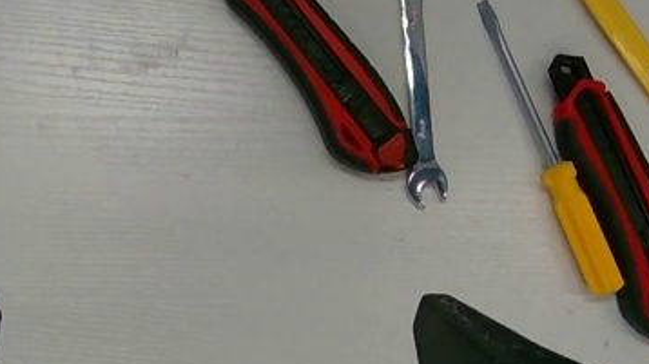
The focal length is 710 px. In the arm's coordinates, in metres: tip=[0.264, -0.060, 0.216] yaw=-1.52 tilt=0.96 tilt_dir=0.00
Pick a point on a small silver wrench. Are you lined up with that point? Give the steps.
Small silver wrench: pixel (416, 71)
Going straight down, the gripper lands at: (192, 291)
Gap right in the image ≈ 0.113 m
Gap up in the image ≈ 0.111 m
Image right, in the arm's axes = (cos(yaw), sin(yaw)) = (cos(-1.52), sin(-1.52)) = (0.051, -0.999)
Image up, in the arm's axes = (-sin(yaw), cos(yaw)) = (0.999, 0.051)
Move = gap right × image right + gap up × image up = 0.113 × (0.051, -0.999) + 0.111 × (0.999, 0.051) = (0.117, -0.107) m
Goal = tip + move = (0.264, -0.060) + (0.117, -0.107) = (0.381, -0.167) m
Length of the move = √(0.117² + (-0.107)²) = 0.159 m
Lined up (within 0.02 m)? 0.159 ≥ 0.02, so no
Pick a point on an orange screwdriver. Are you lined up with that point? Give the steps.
Orange screwdriver: pixel (557, 178)
Going straight down, the gripper lands at: (192, 291)
Gap right in the image ≈ 0.180 m
Gap up in the image ≈ 0.056 m
Image right, in the arm's axes = (cos(yaw), sin(yaw)) = (cos(-1.52), sin(-1.52)) = (0.051, -0.999)
Image up, in the arm's axes = (-sin(yaw), cos(yaw)) = (0.999, 0.051)
Move = gap right × image right + gap up × image up = 0.180 × (0.051, -0.999) + 0.056 × (0.999, 0.051) = (0.065, -0.177) m
Goal = tip + move = (0.264, -0.060) + (0.065, -0.177) = (0.329, -0.237) m
Length of the move = √(0.065² + (-0.177)²) = 0.189 m
Lined up (within 0.02 m)? 0.189 ≥ 0.02, so no
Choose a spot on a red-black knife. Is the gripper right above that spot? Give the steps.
Red-black knife: pixel (302, 44)
Going straight down, the gripper lands at: (192, 291)
Gap right in the image ≈ 0.052 m
Gap up in the image ≈ 0.119 m
Image right, in the arm's axes = (cos(yaw), sin(yaw)) = (cos(-1.52), sin(-1.52)) = (0.051, -0.999)
Image up, in the arm's axes = (-sin(yaw), cos(yaw)) = (0.999, 0.051)
Move = gap right × image right + gap up × image up = 0.052 × (0.051, -0.999) + 0.119 × (0.999, 0.051) = (0.122, -0.046) m
Goal = tip + move = (0.264, -0.060) + (0.122, -0.046) = (0.386, -0.106) m
Length of the move = √(0.122² + (-0.046)²) = 0.130 m
Lined up (within 0.02 m)? 0.130 ≥ 0.02, so no
